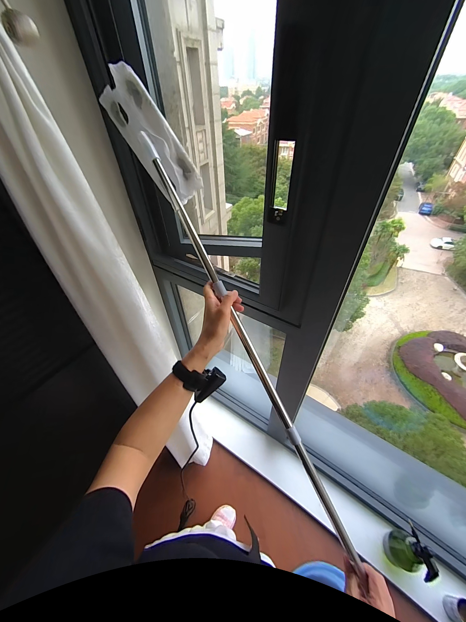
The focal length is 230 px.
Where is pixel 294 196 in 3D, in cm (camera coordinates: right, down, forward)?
(12.3, -22.6, 46.0)

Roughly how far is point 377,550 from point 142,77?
203.3 cm

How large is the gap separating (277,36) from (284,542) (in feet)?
5.71

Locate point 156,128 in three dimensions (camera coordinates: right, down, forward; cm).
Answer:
(-17.1, -41.1, 52.2)

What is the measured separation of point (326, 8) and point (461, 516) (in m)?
1.90

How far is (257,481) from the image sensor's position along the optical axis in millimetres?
1310

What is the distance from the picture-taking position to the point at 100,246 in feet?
1.45

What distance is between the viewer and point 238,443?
1.46m

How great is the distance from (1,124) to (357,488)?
1767 mm

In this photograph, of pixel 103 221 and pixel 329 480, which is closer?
pixel 103 221

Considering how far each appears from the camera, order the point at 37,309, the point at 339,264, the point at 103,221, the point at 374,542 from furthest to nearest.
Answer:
the point at 374,542, the point at 37,309, the point at 339,264, the point at 103,221

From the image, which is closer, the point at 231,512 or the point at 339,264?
the point at 339,264

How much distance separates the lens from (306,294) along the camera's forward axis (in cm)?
62.2

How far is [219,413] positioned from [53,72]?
62.69 inches

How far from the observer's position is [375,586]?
0.41m

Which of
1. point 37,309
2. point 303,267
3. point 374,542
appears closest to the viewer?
point 303,267

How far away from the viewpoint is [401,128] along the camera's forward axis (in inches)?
13.45

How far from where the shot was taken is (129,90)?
1.664 ft

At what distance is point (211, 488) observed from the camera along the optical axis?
132.9 centimetres

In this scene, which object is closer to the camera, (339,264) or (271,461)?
(339,264)

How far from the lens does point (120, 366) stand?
2.200 feet

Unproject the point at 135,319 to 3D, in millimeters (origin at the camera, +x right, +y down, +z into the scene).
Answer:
(-237, 21, 563)

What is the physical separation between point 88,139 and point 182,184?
35.5 cm
